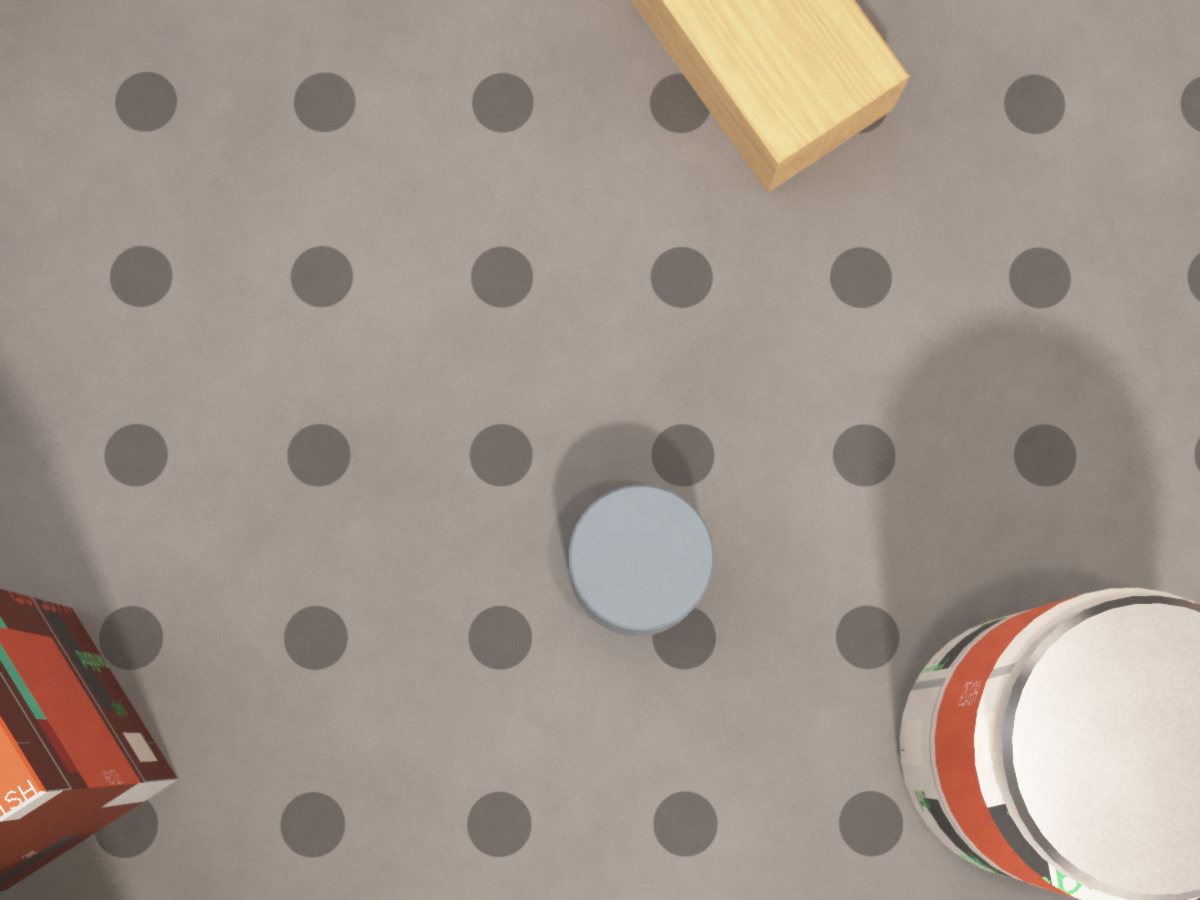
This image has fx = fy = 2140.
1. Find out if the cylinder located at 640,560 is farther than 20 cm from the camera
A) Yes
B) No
A)
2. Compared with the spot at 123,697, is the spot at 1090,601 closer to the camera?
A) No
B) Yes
B)
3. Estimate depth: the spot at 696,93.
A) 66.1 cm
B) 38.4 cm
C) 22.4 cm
A)
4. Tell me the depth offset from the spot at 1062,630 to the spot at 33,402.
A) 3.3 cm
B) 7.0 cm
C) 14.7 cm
C)
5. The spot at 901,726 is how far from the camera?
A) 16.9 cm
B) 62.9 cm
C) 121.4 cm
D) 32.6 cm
B)
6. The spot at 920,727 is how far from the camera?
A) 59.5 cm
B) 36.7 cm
A)
